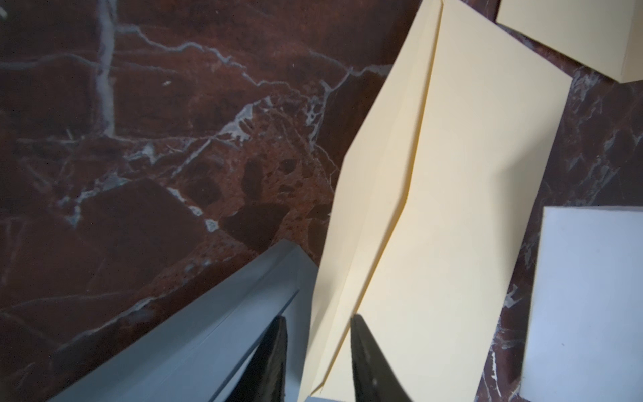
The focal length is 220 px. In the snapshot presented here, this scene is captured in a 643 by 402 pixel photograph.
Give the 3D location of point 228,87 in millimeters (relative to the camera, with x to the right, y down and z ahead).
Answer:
(-43, -49, 106)

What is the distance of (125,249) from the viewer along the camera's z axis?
101 millimetres

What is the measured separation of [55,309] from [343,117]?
0.505 feet

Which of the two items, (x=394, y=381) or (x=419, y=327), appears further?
(x=419, y=327)

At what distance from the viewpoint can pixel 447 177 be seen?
13.3 centimetres

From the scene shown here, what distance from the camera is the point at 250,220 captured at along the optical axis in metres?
0.11

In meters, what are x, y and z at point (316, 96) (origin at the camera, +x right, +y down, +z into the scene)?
(-0.002, -0.049, 0.114)

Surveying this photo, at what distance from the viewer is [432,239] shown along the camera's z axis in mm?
133

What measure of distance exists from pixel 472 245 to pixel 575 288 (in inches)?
1.87

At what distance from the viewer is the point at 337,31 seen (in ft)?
0.38

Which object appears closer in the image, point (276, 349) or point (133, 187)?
point (276, 349)

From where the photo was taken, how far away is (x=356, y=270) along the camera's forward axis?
125 millimetres

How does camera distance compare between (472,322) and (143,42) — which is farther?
(472,322)

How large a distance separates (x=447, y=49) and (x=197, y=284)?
6.93 inches

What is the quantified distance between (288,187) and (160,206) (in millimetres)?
59

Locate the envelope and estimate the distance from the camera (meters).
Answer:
[452,208], 0.135 meters

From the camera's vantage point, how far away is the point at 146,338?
104 millimetres

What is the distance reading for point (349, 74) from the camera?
0.12 m
